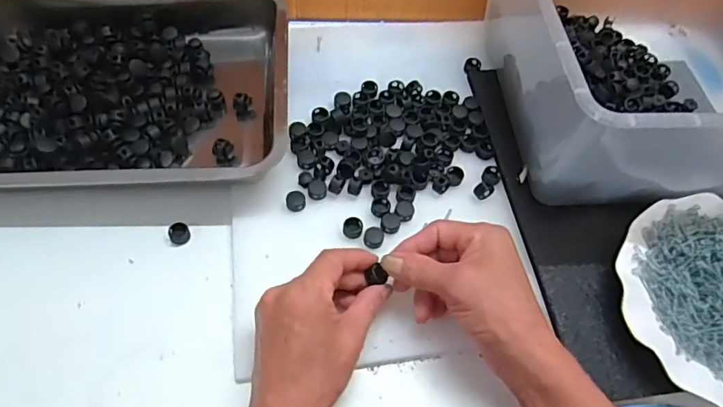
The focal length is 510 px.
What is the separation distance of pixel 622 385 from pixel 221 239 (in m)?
0.340

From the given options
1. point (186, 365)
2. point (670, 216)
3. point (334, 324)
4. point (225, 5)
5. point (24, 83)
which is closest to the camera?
point (334, 324)

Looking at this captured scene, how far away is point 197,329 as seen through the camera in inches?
15.49

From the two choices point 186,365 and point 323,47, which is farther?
point 323,47

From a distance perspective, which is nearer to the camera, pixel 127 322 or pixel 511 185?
pixel 127 322

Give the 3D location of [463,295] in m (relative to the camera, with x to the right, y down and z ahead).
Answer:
(0.068, 0.062, 0.342)

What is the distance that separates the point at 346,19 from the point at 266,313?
396 millimetres

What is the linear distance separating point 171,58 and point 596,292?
455 millimetres

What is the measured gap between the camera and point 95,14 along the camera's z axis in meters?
0.527

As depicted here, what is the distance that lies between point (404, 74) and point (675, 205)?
0.939 ft

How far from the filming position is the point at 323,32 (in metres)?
0.578

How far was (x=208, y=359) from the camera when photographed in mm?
382

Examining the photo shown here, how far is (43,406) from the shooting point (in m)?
0.359

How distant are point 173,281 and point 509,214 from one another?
29.8 centimetres

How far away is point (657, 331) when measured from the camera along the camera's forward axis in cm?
39.5

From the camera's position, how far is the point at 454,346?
39.8cm

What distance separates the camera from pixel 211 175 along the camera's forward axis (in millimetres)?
423

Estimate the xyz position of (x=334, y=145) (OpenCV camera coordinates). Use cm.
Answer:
(-2.6, -5.4, 48.0)

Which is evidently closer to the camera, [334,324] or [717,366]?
[334,324]

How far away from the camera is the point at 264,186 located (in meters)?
0.457

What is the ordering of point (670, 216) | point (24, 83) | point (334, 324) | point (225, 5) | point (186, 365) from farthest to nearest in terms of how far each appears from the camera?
1. point (225, 5)
2. point (24, 83)
3. point (670, 216)
4. point (186, 365)
5. point (334, 324)

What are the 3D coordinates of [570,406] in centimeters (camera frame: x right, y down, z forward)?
(13.0, 12.7, 31.5)

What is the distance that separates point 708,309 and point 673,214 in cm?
8.2
